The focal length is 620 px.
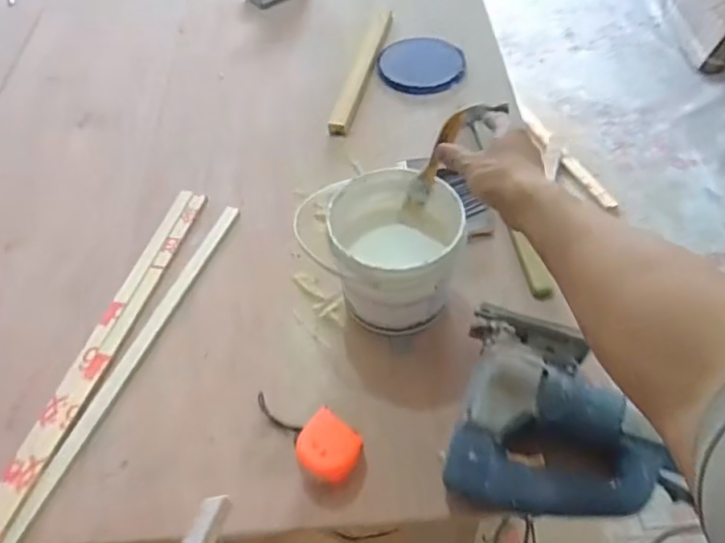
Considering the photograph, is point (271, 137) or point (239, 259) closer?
point (239, 259)

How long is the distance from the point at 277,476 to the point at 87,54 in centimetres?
93.5

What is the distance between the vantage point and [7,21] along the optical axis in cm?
128.4

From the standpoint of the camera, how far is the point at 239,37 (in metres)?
1.207

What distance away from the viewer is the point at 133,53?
1176mm

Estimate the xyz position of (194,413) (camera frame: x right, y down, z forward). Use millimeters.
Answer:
(-193, 164, 712)

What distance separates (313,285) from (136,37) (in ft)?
2.341

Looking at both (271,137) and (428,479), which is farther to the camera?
(271,137)

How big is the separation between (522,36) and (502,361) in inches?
78.00

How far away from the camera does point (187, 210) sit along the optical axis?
905 mm

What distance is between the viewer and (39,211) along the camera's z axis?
3.078 feet

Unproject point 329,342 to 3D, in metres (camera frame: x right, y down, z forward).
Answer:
(-0.040, 0.087, 0.754)

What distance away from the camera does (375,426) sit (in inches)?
27.14

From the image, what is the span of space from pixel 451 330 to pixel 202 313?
316 millimetres

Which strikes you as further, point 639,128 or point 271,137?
point 639,128

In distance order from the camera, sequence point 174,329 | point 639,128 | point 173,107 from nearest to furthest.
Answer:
point 174,329 < point 173,107 < point 639,128

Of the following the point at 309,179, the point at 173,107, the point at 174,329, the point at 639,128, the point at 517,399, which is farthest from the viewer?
the point at 639,128

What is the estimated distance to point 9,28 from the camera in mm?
1264

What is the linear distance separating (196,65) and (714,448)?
42.84 inches

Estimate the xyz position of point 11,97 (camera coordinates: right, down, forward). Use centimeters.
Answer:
(-64.4, -31.9, 115.5)

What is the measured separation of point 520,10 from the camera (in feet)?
7.590

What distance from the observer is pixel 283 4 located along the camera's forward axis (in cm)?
125.7
